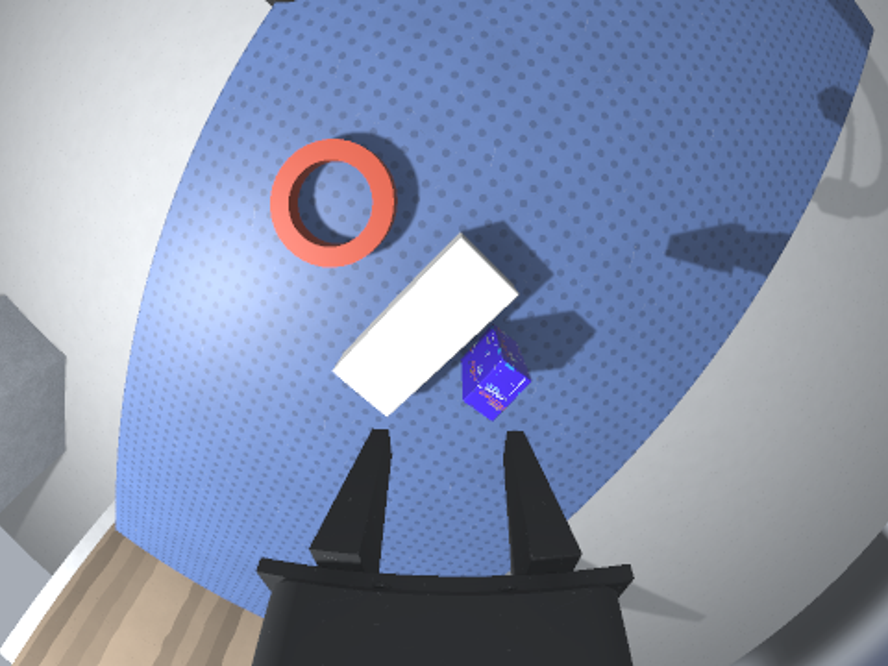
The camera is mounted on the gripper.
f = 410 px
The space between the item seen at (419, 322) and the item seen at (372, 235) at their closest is 4.4 cm.
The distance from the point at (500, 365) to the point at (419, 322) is 7.8 cm.
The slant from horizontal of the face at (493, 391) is 0°.
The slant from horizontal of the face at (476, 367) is 90°.
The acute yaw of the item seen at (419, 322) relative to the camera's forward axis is 42°.
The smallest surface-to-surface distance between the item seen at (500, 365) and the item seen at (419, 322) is 1.6 cm.
